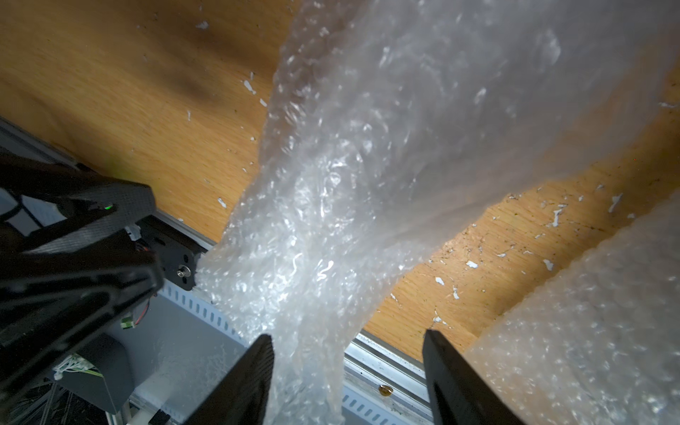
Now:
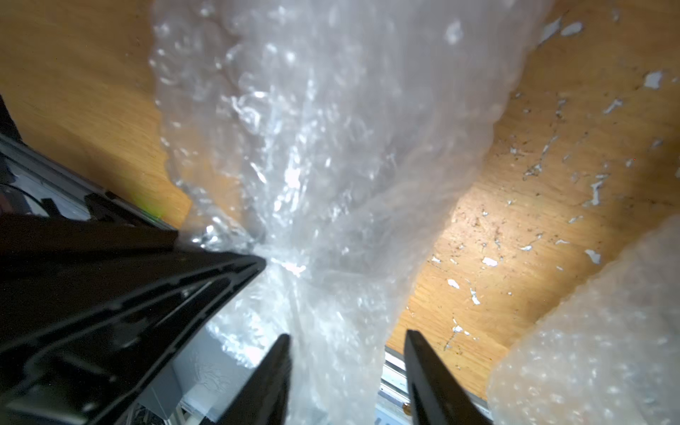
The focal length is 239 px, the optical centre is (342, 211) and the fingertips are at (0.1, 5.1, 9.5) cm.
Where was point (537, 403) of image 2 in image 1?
[502, 375]
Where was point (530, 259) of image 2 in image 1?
[502, 264]
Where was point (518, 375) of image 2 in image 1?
[488, 354]
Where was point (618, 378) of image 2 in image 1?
[563, 352]
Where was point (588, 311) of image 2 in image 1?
[545, 305]
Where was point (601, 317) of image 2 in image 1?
[554, 309]
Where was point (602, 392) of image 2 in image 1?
[551, 363]
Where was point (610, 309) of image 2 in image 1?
[561, 303]
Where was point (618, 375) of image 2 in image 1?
[563, 350]
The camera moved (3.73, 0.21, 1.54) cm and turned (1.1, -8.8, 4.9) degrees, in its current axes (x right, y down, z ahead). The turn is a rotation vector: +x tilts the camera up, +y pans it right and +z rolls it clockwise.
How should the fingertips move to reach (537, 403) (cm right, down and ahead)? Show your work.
In image 1: (502, 375)
Lens distortion: small
With the camera's turn undone = (502, 375) rotated by (-1.1, 8.8, -4.9) degrees = (581, 387)
Parallax in x = 581 − 537 = 44 px
Pixels from centre = 581 − 342 = 239 px
Depth = (focal length × move right − pixels from centre × move ahead) ÷ parallax = (239 × 3.73 − 239 × 1.54) ÷ 44 = (891.47 − 368.06) ÷ 44 = 523.41 ÷ 44 = 11.9 cm
Right of the camera ≈ 9.8 cm
Down from the camera ≈ 9.0 cm
From the fingertips = (right, down, depth) − fingertips = (9.8, 9.0, 11.9) − (0.1, 5.1, 9.5) = (9.7, 3.9, 2.4) cm
If I closed now, would that point be between the fingertips? no
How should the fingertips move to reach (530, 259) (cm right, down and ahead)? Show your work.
In image 1: (502, 264)
Lens distortion: small
With the camera's turn undone = (502, 264) rotated by (-1.1, 8.8, -4.9) degrees = (568, 259)
Parallax in x = 568 − 530 = 38 px
Pixels from centre = 568 − 342 = 226 px
Depth = (focal length × move right − pixels from centre × move ahead) ÷ parallax = (239 × 3.73 − 226 × 1.54) ÷ 38 = (891.47 − 348.04) ÷ 38 = 543.43 ÷ 38 = 14.3 cm
Right of the camera ≈ 11.3 cm
Down from the camera ≈ 2.7 cm
From the fingertips = (right, down, depth) − fingertips = (11.3, 2.7, 14.3) − (0.1, 5.1, 9.5) = (11.2, -2.4, 4.8) cm
If I closed now, would that point be between the fingertips? no
